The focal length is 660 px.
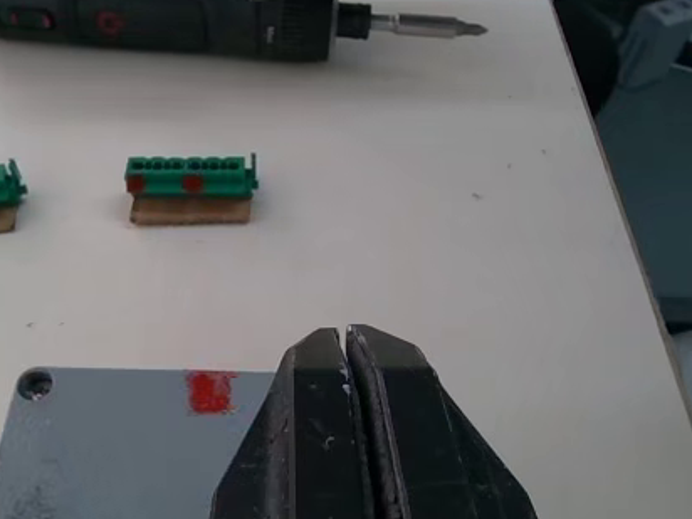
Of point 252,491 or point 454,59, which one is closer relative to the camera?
point 252,491

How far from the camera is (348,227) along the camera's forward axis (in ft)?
0.81

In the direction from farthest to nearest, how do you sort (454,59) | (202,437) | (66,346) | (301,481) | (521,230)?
(454,59)
(521,230)
(66,346)
(202,437)
(301,481)

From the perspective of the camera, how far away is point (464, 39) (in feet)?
1.08

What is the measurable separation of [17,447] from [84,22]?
214 millimetres

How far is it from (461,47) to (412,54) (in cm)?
2.5

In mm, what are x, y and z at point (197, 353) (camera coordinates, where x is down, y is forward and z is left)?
(30, 210, 48)

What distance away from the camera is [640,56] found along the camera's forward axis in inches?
52.60

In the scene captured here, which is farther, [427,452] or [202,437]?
[202,437]

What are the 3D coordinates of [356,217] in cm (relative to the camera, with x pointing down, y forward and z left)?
(-1.6, 25.2, -0.4)

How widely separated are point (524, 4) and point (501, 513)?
33.7cm

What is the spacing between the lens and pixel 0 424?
0.609 feet

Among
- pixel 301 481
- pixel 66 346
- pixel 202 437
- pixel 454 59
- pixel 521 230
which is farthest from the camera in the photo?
pixel 454 59

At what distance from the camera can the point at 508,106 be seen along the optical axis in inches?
11.87

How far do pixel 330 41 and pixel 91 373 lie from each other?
196mm

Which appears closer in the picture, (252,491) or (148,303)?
(252,491)

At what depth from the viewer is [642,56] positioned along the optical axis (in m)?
1.34

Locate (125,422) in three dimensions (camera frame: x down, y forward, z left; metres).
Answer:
(0.034, 0.134, 0.047)

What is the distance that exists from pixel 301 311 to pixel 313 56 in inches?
5.03

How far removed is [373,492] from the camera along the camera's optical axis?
6.4 centimetres

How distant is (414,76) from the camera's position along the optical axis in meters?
0.31

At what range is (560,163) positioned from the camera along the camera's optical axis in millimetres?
282

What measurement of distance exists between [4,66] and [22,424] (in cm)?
21.6
